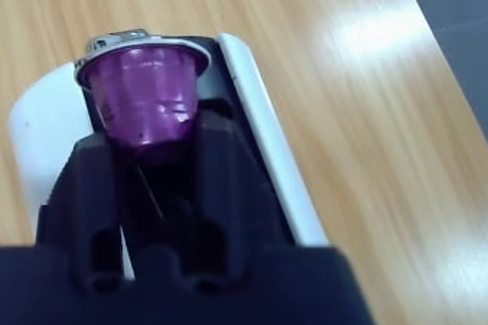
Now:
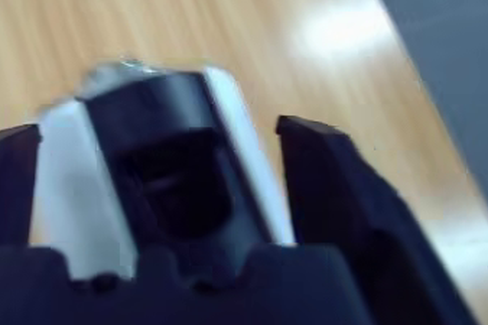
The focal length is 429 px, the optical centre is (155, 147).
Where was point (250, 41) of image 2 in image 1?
[273, 34]
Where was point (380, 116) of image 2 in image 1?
[412, 116]
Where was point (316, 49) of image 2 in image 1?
[346, 46]
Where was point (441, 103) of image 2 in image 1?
[475, 109]
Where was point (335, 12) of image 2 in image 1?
[365, 6]
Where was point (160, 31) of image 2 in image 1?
[179, 22]
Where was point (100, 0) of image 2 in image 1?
out of view
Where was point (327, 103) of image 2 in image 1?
[354, 101]
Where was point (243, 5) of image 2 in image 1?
out of view
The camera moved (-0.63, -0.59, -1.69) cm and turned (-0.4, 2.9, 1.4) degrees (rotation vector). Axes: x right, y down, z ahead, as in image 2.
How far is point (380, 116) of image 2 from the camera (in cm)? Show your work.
Match in image 1: (412, 116)
Lens distortion: small
Corrected for the turn = (412, 116) rotated by (0.4, -2.9, -1.4) degrees = (383, 108)
Disparity in y = 108 - 116 = -8 px, too small to triangulate
Estimated depth ≈ 43.6 cm
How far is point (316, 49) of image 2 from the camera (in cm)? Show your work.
Match in image 1: (346, 46)
Lens distortion: small
Corrected for the turn = (346, 46) rotated by (0.4, -2.9, -1.4) degrees = (318, 41)
Disparity in y = 41 - 49 = -8 px, too small to triangulate
Estimated depth ≈ 44.4 cm
